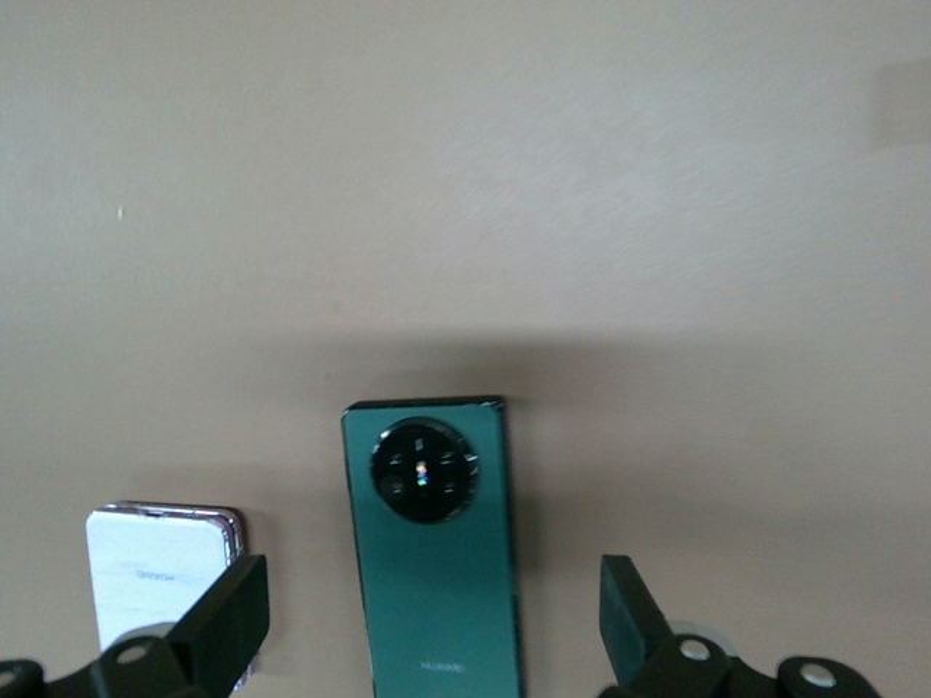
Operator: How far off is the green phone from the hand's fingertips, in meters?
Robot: The straight-line distance between the gripper tips and the green phone is 0.090 m.
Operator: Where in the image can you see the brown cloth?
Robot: I don't see a brown cloth.
